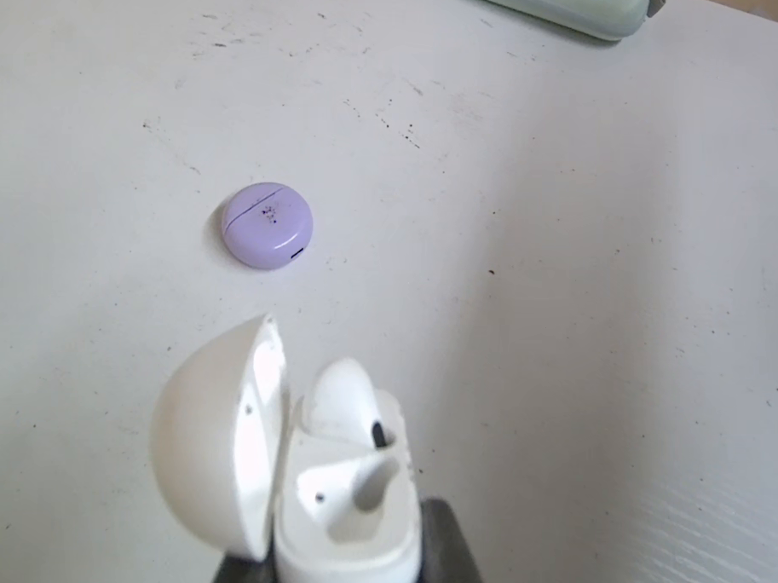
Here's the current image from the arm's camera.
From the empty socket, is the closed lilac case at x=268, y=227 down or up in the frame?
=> Up.
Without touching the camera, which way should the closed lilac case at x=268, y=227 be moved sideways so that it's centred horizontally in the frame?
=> Right.
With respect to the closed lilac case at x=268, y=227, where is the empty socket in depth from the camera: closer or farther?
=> Closer.
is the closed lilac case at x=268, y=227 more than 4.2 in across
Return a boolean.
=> False
